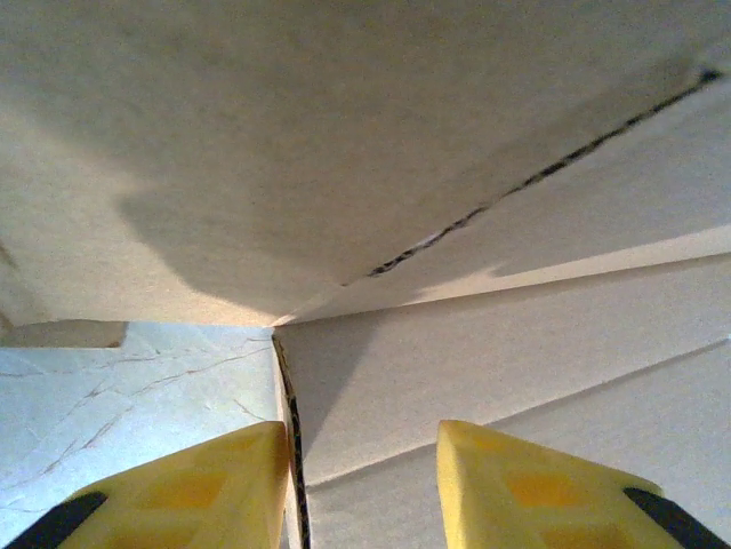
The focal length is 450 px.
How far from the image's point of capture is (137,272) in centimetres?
7.6

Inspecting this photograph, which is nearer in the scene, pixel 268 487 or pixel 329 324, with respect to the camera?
pixel 268 487

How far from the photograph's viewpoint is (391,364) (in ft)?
0.475

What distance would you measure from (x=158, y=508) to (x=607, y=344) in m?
0.195

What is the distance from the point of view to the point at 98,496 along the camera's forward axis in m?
0.062

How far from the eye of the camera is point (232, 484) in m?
0.065

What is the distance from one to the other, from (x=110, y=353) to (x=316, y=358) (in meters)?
0.054

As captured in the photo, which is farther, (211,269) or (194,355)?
(194,355)

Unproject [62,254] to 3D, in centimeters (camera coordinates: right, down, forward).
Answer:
(-4.4, -0.3, 6.6)

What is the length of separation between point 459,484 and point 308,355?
0.064 meters

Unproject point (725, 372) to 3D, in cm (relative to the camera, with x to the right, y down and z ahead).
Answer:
(21.0, 5.5, 25.4)

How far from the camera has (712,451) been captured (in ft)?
0.815

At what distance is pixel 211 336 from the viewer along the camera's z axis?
0.392 feet

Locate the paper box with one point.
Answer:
(227, 228)

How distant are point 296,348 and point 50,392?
2.35 inches

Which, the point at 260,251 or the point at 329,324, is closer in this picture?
the point at 260,251

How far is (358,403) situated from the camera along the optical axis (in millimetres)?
139

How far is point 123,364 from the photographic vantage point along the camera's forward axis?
0.359ft
